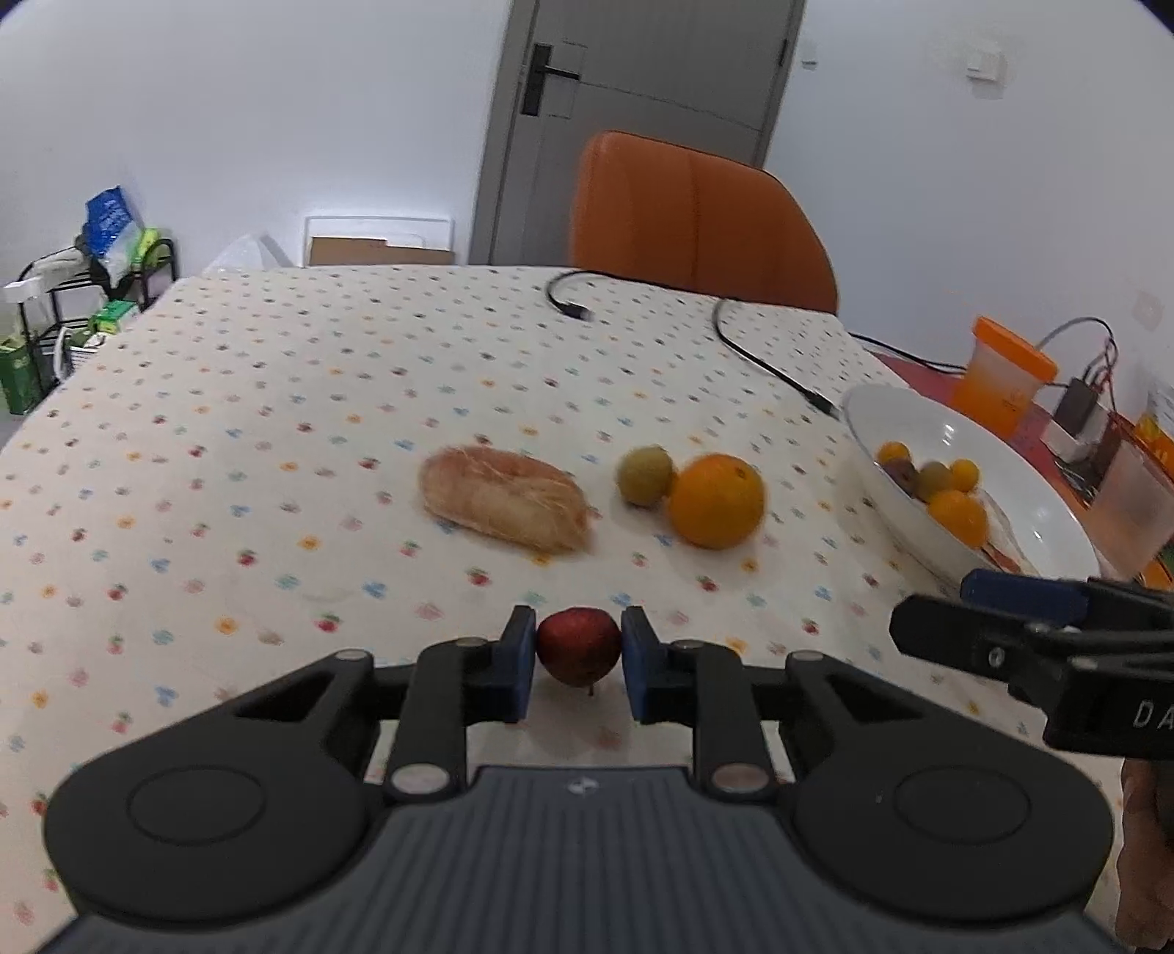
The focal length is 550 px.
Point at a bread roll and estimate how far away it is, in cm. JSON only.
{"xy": [515, 498], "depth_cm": 21.0}
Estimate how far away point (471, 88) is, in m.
1.25
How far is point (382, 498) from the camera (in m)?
0.22
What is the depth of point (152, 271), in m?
1.20
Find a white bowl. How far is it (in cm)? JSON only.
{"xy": [878, 412], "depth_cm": 32.5}
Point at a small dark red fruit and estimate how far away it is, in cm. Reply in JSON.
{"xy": [580, 637], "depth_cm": 13.3}
